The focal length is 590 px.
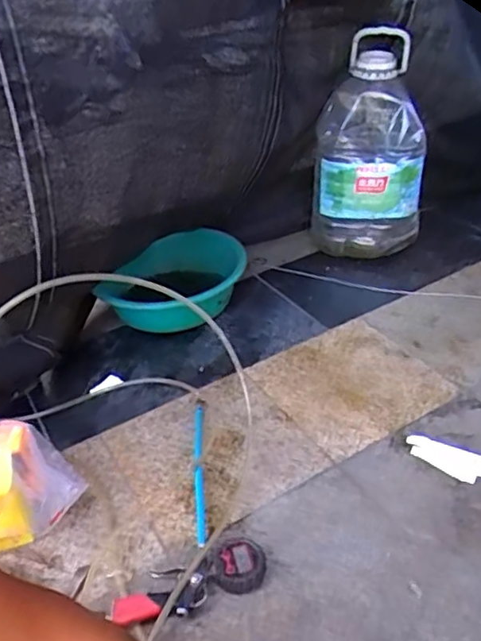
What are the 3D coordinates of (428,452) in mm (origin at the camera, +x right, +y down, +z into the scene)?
(310, 218, 962)

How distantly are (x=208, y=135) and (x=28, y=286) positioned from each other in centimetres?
40.4

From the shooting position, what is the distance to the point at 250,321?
131.8 cm

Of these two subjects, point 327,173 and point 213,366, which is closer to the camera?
point 213,366

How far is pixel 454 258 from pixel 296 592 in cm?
96.0

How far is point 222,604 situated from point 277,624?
7.8cm

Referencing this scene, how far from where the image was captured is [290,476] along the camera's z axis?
0.948 meters

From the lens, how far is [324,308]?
4.844ft

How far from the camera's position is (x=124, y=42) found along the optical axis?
2139mm

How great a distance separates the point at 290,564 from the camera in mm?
816

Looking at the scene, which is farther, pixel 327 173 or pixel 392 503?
pixel 327 173

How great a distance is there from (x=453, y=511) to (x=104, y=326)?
808mm

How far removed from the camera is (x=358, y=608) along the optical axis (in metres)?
0.759

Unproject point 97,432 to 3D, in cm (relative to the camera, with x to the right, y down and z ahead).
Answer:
(-25.9, 20.3, 106.6)

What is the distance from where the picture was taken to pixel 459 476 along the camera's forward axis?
0.926 m

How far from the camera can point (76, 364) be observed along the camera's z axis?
1.244 meters

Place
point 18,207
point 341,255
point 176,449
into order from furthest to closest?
point 341,255
point 176,449
point 18,207

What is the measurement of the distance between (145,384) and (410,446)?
1.677 ft

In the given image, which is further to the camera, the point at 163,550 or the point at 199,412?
the point at 199,412

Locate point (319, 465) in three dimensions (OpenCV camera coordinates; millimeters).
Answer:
(129, 238, 960)

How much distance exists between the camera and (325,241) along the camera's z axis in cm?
157.4

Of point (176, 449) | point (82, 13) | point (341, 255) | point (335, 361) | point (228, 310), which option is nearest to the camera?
point (82, 13)

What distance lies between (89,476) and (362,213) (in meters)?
0.883
